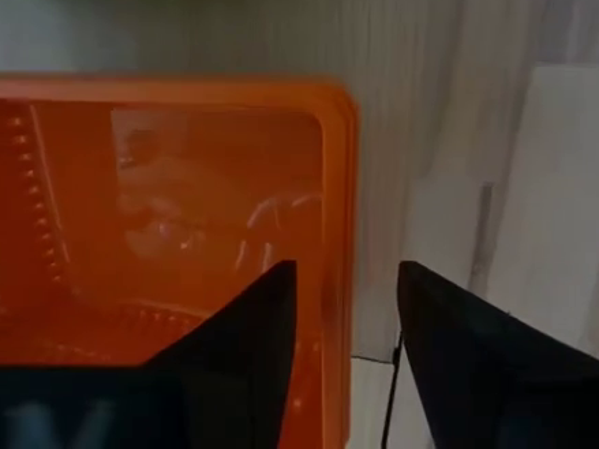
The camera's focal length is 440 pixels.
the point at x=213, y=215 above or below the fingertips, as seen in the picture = above
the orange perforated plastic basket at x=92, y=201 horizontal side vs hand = left
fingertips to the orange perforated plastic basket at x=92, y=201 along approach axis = 12.2 cm
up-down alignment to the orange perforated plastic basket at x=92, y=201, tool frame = down: 2.0 cm
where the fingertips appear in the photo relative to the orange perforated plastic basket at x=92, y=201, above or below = below
